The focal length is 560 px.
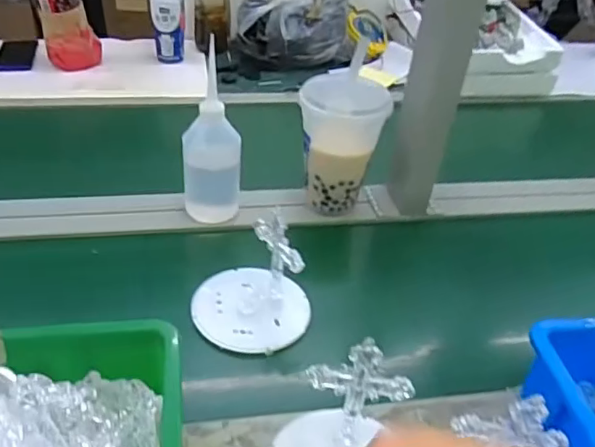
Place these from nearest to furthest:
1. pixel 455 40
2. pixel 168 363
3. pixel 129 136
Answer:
1. pixel 168 363
2. pixel 455 40
3. pixel 129 136

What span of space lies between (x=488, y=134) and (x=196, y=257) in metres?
0.802

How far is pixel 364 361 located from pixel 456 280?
109.9cm

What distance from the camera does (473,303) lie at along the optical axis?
148.5cm

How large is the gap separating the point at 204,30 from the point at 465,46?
726 millimetres

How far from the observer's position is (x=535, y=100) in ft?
3.999

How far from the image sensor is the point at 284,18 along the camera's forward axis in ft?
3.775

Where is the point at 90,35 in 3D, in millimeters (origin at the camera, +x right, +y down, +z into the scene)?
(-402, -364, 1093)

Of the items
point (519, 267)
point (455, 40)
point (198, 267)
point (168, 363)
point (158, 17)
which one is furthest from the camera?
point (519, 267)

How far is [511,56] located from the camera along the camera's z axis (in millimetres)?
1146

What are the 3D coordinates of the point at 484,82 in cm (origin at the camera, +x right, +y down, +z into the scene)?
(41.3, -31.1, 129.5)

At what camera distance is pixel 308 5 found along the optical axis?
1.188 meters

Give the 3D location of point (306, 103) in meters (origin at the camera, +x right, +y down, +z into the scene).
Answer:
(0.011, -0.148, 0.706)

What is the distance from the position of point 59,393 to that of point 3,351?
6.5 centimetres

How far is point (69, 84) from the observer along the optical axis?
1060mm

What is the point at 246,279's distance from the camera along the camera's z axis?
657 mm

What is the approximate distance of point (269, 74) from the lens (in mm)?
1166

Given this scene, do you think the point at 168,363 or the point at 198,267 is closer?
the point at 168,363

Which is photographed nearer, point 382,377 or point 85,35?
point 382,377

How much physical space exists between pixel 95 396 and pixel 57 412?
0.102 ft

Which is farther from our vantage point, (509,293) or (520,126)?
(509,293)

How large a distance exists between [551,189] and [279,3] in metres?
0.649

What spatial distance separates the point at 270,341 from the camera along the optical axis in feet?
1.944
